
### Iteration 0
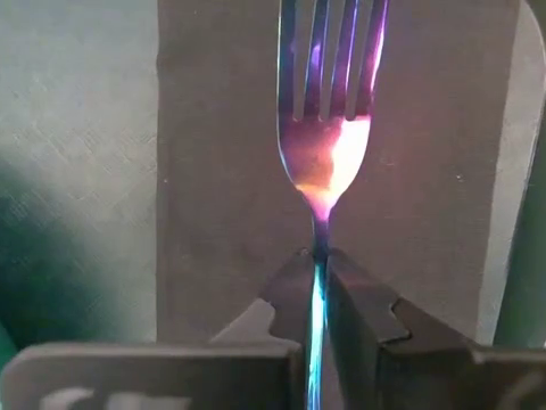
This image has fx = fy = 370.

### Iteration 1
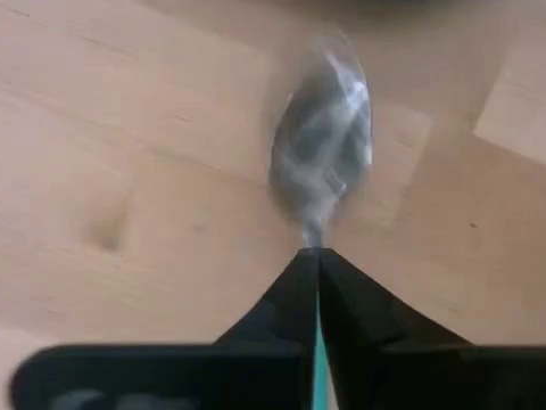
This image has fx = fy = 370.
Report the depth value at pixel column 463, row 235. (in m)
0.130
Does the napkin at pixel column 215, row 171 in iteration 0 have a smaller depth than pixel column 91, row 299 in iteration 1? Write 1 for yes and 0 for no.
1
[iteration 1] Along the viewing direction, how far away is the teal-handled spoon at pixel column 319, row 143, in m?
0.127
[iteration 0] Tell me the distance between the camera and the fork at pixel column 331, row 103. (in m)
0.096
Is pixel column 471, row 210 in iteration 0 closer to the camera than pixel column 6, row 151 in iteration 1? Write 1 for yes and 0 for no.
1
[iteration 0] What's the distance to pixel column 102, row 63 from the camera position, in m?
0.127
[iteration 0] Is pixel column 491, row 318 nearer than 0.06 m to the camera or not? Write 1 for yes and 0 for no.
0
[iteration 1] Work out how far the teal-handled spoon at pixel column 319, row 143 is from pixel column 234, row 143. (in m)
0.030
